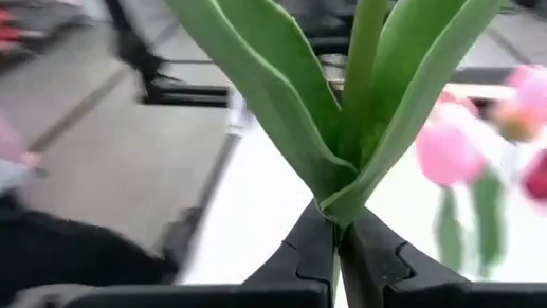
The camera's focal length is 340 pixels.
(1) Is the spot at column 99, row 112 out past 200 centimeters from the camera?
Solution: yes
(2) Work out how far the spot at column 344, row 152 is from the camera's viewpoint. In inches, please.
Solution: Roughly 3.7 inches.
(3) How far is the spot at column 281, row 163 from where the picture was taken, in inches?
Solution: About 26.0 inches.
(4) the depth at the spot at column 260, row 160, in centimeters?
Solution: Maybe 67.1 centimeters.
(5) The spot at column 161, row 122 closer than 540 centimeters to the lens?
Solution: yes
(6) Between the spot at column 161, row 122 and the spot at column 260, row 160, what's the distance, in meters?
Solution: approx 1.824 meters
